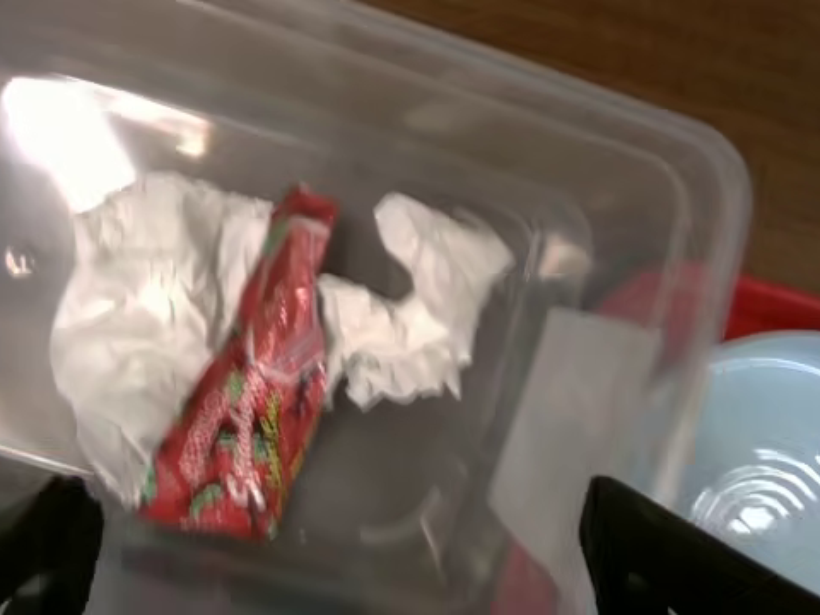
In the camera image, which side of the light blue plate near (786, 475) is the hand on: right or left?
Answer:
left
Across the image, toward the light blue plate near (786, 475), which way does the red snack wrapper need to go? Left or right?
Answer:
right
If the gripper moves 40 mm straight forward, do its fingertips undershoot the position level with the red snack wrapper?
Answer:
yes
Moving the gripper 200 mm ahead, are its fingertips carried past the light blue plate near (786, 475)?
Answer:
yes
